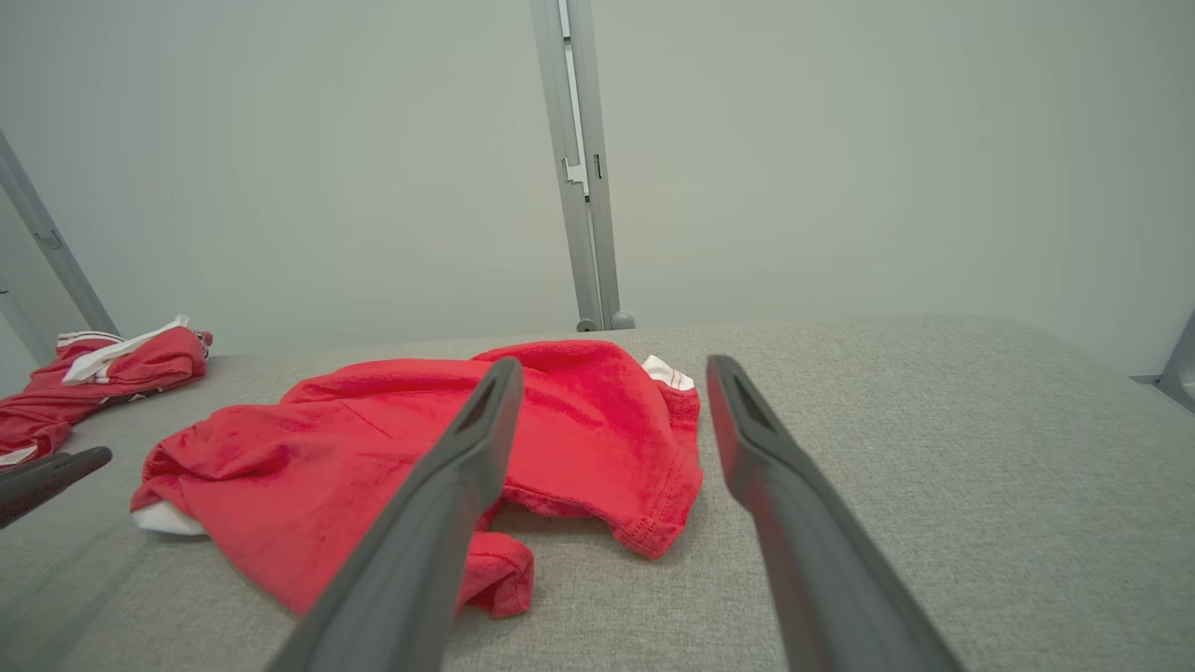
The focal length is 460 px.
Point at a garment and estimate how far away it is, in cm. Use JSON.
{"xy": [275, 477], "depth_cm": 24.5}
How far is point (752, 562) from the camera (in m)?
0.216
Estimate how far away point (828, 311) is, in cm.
62.6
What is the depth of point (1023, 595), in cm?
19.0
